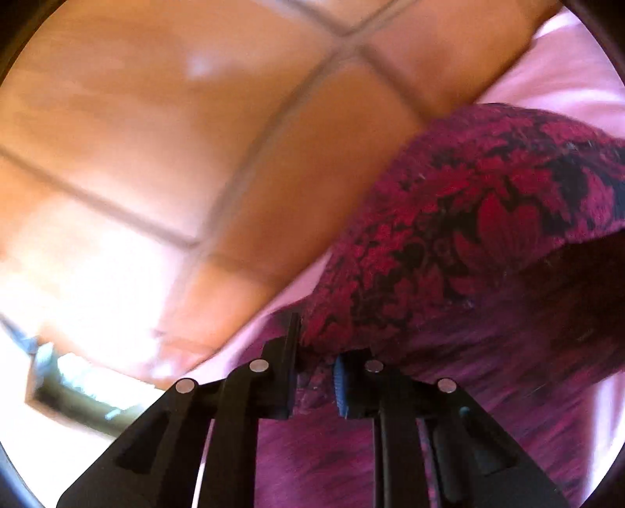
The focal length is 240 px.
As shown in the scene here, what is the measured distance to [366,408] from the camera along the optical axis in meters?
0.061

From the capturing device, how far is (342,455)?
16.4 centimetres

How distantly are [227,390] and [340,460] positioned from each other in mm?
180

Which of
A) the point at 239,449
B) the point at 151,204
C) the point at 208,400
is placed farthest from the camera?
the point at 151,204

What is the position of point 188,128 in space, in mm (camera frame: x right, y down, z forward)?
(-166, -177, 257)

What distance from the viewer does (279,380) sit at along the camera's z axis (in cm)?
7.1

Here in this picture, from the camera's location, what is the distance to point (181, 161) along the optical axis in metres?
0.285

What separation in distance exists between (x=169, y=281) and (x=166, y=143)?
26.8 cm

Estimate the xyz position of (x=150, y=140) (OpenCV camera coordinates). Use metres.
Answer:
(-0.227, -0.168, 0.249)

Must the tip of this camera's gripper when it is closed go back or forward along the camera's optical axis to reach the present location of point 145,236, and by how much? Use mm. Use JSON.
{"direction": "forward", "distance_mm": 217}

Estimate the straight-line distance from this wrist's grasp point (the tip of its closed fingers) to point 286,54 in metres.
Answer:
0.312

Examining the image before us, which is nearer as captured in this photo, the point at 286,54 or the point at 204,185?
the point at 286,54

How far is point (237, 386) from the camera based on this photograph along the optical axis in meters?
0.063

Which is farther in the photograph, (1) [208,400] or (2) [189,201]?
(2) [189,201]

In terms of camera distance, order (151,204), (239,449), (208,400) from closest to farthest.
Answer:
(239,449) → (208,400) → (151,204)

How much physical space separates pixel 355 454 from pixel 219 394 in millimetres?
165

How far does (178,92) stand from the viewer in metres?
0.218

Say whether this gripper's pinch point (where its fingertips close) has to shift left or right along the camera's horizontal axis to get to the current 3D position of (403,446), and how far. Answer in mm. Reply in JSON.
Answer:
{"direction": "right", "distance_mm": 20}

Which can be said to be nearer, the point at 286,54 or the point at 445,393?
the point at 445,393

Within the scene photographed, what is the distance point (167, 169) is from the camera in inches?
11.28

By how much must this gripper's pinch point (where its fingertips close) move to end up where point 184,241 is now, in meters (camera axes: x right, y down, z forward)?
(-0.220, -0.069, 0.241)

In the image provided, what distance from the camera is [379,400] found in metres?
0.060

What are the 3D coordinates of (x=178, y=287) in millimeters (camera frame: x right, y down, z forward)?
(-270, 52, 431)

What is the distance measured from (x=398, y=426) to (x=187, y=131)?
357 millimetres

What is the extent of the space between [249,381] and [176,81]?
1.111 feet

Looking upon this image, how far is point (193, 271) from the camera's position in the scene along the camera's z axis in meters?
0.417

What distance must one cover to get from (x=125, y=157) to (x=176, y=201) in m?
0.115
